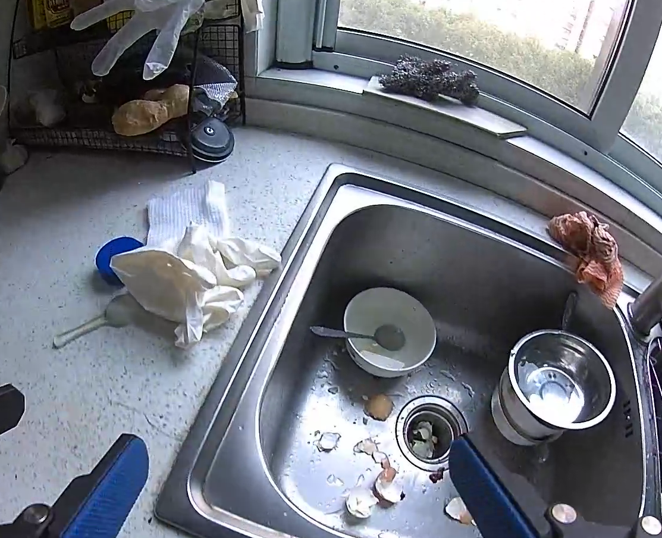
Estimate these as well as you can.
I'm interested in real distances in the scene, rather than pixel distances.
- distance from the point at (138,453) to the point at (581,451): 483mm
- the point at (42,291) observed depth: 268mm
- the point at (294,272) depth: 320mm
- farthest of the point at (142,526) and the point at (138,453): The point at (142,526)
